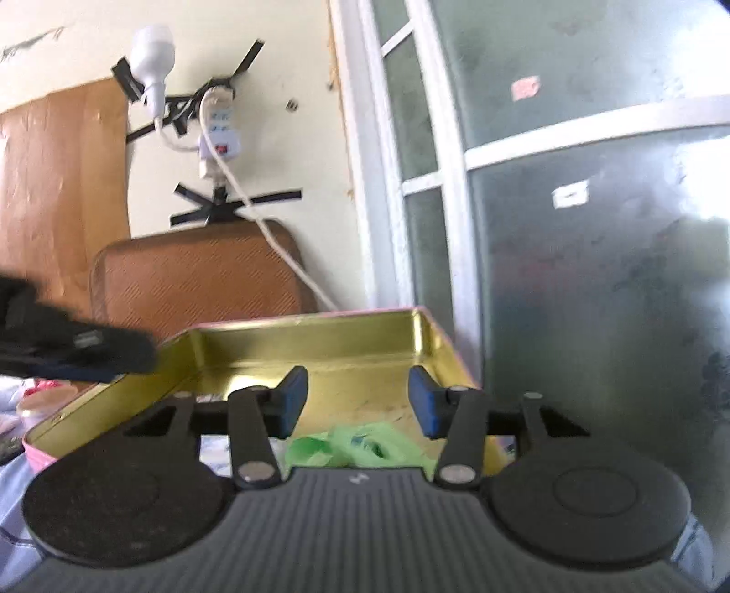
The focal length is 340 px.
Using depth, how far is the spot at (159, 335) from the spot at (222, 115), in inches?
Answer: about 14.3 inches
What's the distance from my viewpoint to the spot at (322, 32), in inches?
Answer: about 22.3 inches
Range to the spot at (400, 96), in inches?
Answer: about 20.3 inches
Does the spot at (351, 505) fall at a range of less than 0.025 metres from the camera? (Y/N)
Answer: N
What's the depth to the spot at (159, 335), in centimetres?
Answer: about 45.4 centimetres
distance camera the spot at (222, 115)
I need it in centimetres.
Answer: about 46.8 centimetres
